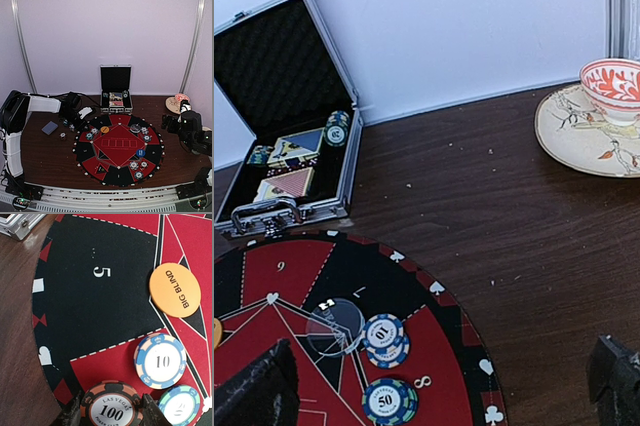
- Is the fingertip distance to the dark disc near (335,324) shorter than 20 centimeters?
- No
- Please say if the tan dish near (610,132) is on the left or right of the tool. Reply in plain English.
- Right, I think.
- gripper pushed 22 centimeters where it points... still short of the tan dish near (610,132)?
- Yes
